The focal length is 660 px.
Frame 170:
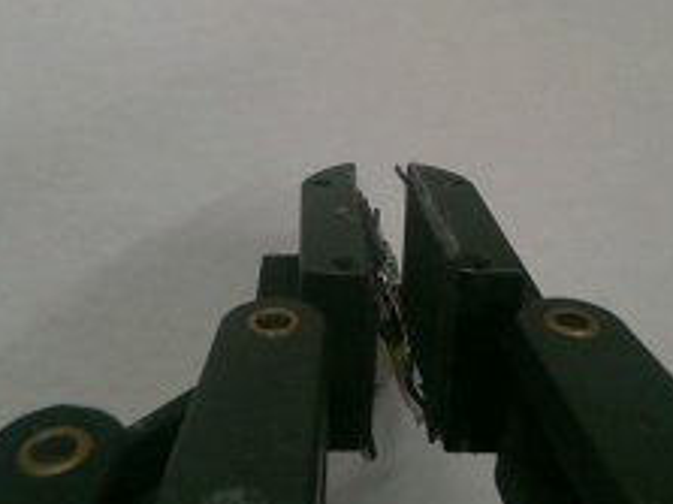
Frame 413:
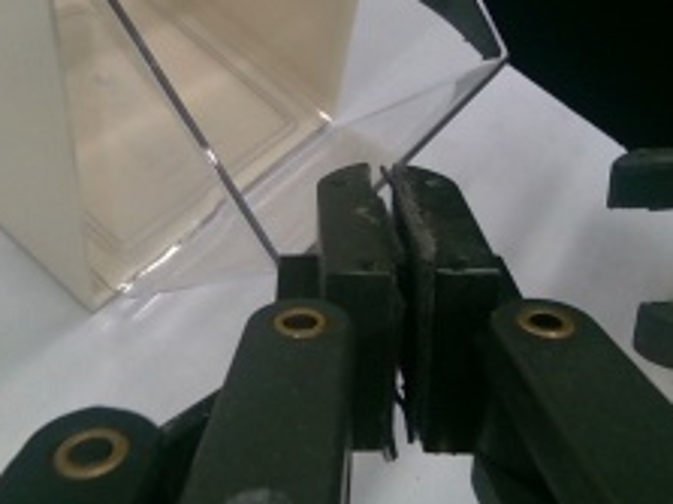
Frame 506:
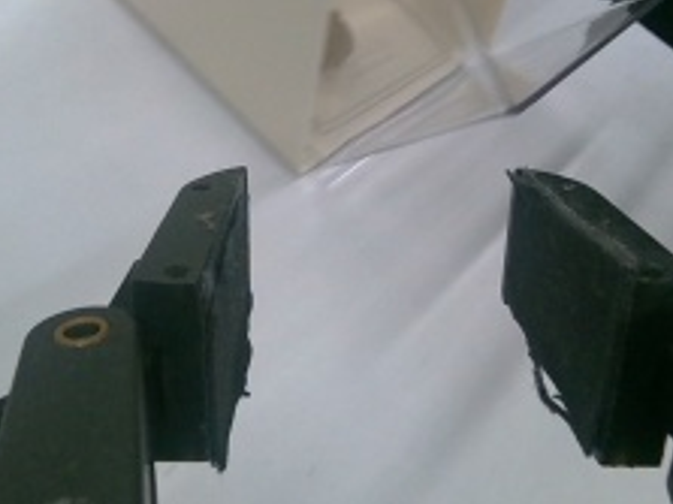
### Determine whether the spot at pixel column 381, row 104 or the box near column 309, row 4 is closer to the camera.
box near column 309, row 4

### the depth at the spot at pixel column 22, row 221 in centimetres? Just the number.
19

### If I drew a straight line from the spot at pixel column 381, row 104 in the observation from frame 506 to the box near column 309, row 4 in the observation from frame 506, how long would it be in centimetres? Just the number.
8

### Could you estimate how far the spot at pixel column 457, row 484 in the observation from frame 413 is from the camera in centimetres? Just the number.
21

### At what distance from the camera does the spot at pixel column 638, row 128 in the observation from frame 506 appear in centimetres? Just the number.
32

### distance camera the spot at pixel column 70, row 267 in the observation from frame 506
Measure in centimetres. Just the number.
19

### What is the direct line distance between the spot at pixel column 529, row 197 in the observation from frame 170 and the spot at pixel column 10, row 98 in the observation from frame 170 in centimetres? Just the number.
12

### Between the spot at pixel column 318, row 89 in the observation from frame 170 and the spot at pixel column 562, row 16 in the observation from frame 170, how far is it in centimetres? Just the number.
9

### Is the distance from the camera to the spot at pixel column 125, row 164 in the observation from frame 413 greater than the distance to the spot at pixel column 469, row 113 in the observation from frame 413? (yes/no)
no

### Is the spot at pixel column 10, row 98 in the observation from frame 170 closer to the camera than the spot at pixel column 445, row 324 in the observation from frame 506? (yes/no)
yes

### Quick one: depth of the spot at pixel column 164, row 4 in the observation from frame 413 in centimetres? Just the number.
28

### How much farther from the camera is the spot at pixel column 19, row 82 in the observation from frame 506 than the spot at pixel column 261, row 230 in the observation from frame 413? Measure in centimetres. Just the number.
8

